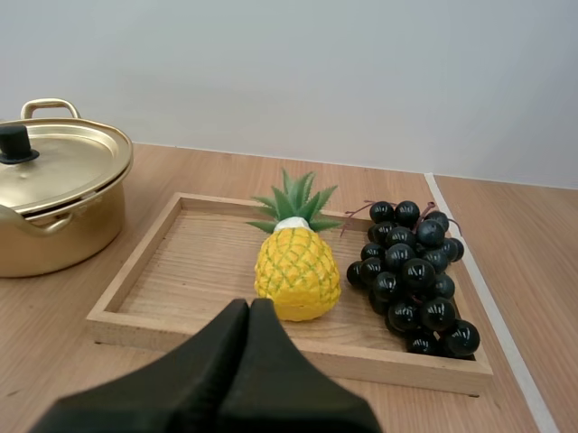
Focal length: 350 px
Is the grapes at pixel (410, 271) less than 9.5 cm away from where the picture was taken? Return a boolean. False
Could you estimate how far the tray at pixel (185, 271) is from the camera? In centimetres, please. 28.8 cm or so.
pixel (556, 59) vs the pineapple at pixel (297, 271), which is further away Looks like pixel (556, 59).
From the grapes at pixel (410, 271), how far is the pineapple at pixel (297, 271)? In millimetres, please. My estimate is 74 mm.
